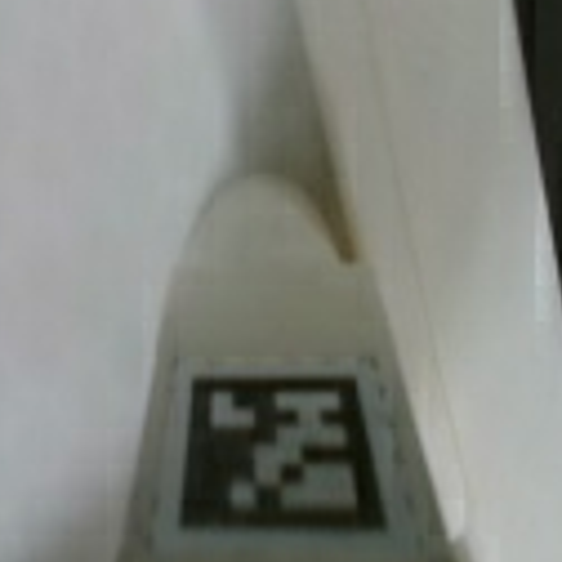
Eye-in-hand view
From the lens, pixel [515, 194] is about 11 cm away.
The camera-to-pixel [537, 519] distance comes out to 13 cm.
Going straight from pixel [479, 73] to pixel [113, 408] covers 8 cm.
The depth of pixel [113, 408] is 14 cm.
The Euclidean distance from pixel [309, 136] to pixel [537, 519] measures 6 cm.
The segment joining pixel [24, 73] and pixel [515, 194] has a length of 9 cm.
